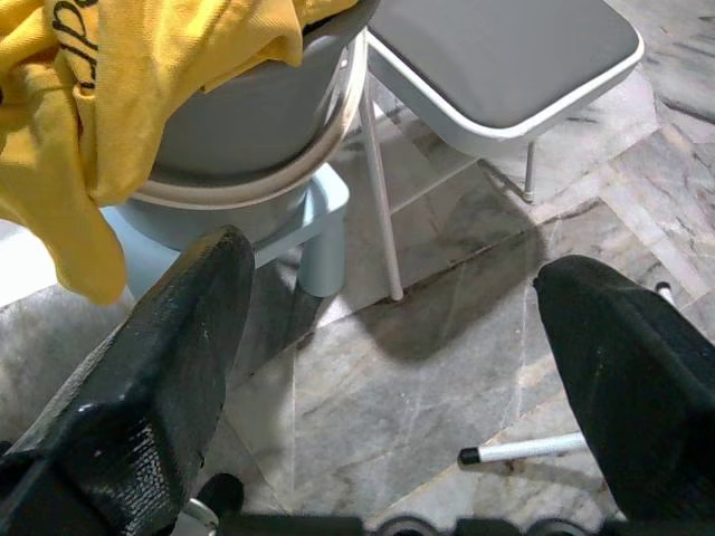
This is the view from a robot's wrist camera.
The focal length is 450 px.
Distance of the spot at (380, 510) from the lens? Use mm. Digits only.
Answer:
724
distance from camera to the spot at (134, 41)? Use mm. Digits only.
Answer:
206
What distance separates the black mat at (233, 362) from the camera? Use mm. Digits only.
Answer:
No black mat in this image
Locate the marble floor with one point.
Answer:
(425, 391)
